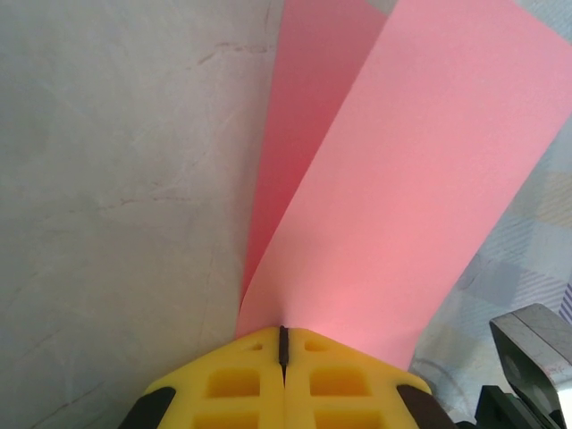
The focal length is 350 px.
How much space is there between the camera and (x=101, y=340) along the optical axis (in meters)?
0.061

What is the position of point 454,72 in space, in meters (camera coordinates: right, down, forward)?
(0.052, -0.043, 0.105)

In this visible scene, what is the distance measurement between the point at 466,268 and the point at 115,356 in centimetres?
17.7

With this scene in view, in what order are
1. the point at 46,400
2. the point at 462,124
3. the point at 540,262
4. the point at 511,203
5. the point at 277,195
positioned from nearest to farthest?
the point at 46,400
the point at 277,195
the point at 462,124
the point at 511,203
the point at 540,262

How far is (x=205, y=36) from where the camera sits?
0.060 metres

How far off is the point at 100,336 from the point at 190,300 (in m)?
0.018

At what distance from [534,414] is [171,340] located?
18.5 centimetres

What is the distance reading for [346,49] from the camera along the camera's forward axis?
0.257 feet

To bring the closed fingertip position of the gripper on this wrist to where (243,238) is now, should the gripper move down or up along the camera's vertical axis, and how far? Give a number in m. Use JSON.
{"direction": "up", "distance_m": 0.030}

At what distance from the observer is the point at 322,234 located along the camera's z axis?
0.298 feet

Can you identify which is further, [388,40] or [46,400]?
[388,40]

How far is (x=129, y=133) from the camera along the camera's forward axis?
0.184 ft

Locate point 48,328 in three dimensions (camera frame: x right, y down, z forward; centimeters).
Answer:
(-3.7, 1.8, 5.5)

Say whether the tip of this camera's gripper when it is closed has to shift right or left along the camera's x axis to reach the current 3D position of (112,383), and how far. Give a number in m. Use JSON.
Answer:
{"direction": "left", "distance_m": 0.032}

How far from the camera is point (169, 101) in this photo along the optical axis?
0.059 meters

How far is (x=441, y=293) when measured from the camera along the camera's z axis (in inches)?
6.40

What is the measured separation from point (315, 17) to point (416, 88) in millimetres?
38

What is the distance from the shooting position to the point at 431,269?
14.4cm

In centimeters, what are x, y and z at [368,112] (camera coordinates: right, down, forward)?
(2.2, -2.6, 8.8)

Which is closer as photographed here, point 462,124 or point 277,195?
point 277,195

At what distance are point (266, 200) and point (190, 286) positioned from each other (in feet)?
0.080

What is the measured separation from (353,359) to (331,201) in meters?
0.037

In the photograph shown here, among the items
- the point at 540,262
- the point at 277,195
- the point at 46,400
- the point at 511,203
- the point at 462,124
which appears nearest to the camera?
the point at 46,400

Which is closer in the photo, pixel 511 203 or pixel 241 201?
pixel 241 201

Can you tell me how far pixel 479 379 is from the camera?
0.275m

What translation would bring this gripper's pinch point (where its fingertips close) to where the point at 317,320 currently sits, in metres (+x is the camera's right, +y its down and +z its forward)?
(0.010, -0.005, 0.008)

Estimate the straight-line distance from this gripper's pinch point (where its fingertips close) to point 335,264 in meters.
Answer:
0.027
